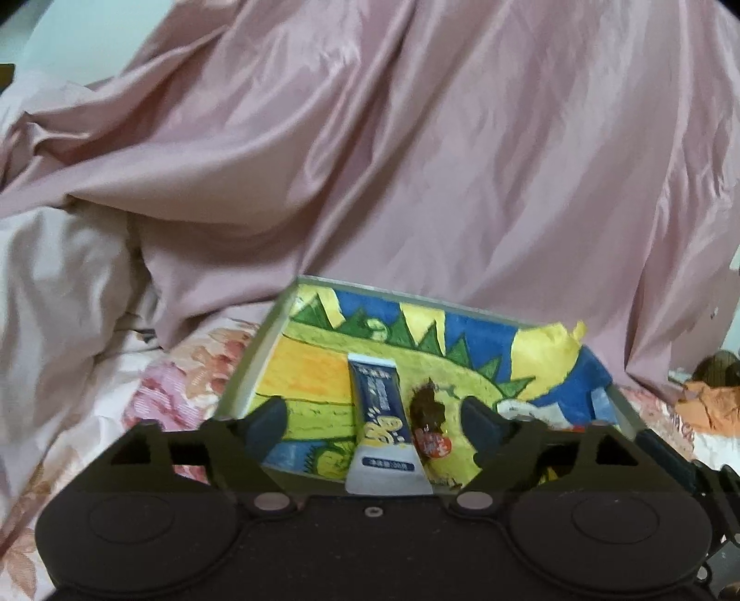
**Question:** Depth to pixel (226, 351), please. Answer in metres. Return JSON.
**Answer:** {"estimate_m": 0.285}

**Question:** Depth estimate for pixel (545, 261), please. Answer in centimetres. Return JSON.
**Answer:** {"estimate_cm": 46.6}

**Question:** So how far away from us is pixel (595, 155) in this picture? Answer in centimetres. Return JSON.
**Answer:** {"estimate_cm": 36.9}

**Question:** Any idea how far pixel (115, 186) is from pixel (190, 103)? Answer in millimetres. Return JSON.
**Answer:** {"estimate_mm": 198}

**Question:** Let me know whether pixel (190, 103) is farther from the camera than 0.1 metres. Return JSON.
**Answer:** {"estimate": true}

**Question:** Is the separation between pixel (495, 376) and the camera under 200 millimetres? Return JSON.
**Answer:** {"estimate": false}

